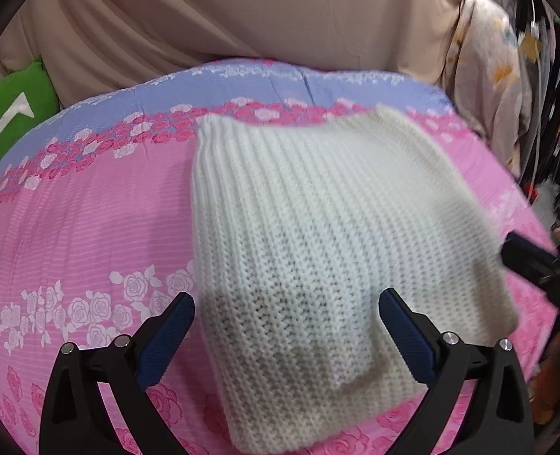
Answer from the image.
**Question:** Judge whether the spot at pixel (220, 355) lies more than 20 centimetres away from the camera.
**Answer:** No

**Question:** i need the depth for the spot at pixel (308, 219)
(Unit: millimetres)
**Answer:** The spot at pixel (308, 219) sits about 123 millimetres away.

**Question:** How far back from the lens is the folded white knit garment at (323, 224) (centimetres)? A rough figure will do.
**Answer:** 12 centimetres.

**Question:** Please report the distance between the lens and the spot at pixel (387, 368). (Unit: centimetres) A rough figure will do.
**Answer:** Roughly 9 centimetres.

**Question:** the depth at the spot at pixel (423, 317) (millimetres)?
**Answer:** Close to 76 millimetres.

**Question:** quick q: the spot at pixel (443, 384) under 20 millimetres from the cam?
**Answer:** No

